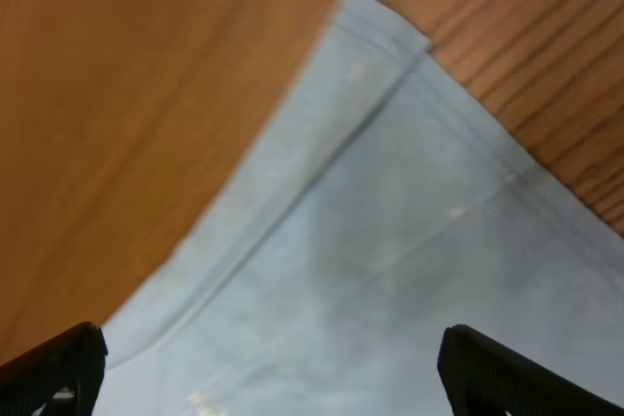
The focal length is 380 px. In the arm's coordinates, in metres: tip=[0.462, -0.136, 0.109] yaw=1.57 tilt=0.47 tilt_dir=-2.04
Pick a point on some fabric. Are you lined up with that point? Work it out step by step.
Fabric: at (299, 305)
Spot straight below the gripper: (360, 232)
Gap right in the picture ≈ -0.032 m
Gap up in the picture ≈ -0.049 m
Picture right, in the arm's axes = (cos(yaw), sin(yaw)) = (cos(1.57), sin(1.57)) = (0.001, 1.000)
Picture up, in the arm's axes = (-sin(yaw), cos(yaw)) = (-1.000, 0.001)
Move = gap right · picture right + gap up · picture up = -0.032 · (0.001, 1.000) + (-0.049) · (-1.000, 0.001) = (0.049, -0.032) m
New position = tip + move = (0.462, -0.136) + (0.049, -0.032) = (0.511, -0.168) m
Distance to move = √(0.049² + (-0.032)²) = 0.059 m
Lined up (within 0.02 m)? 0.059 ≥ 0.02, so no
